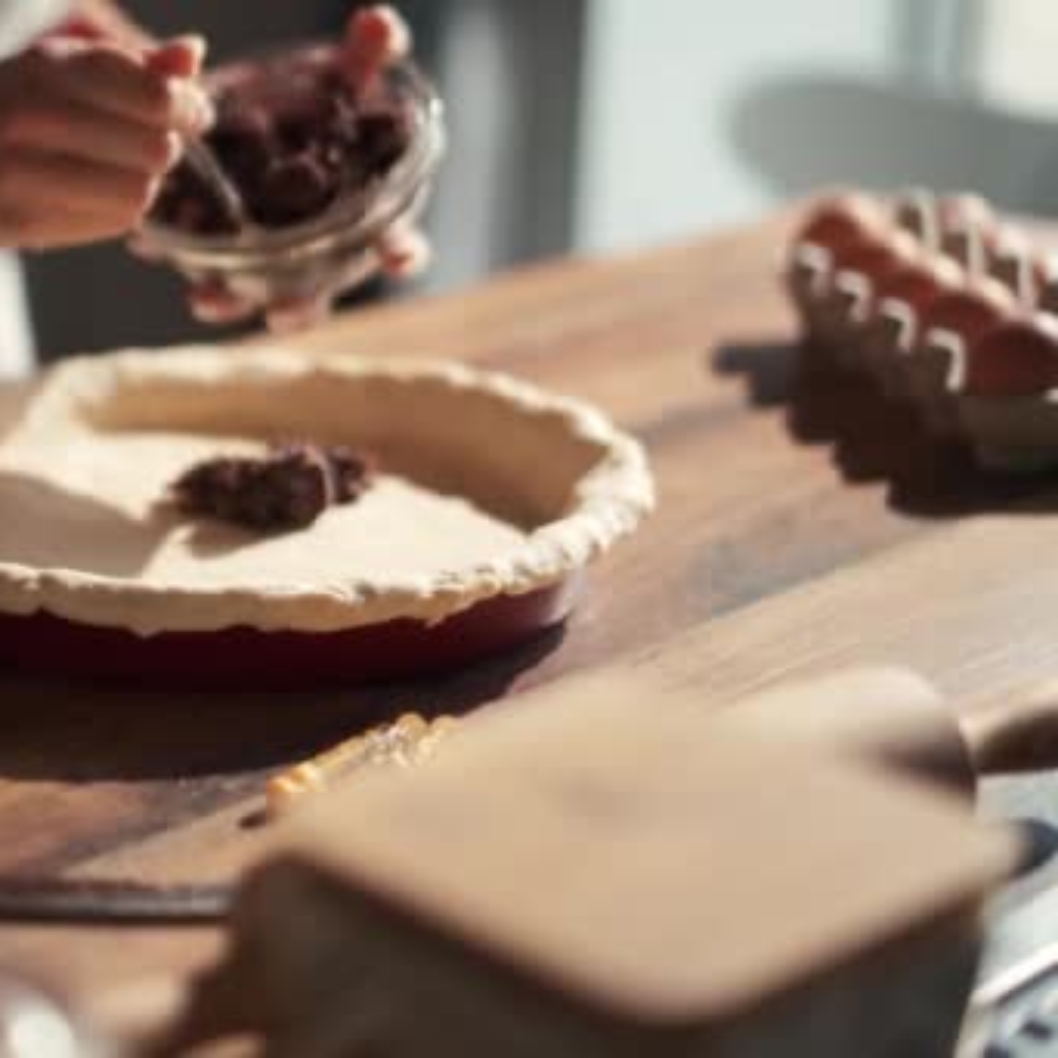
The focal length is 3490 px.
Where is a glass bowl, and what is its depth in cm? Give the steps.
Location: (326, 233)
Endpoints: (208, 283), (440, 103)
Span in the image = √((440 − 208)² + (283 − 103)²) = 294 px
Actual span ≈ 12.0 cm
Distance from the camera = focal length × actual span ÷ span in the image = 3490 × 12.0 ÷ 294 = 142.4 cm
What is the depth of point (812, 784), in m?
0.931
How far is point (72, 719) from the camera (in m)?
1.259
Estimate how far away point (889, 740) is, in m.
1.081
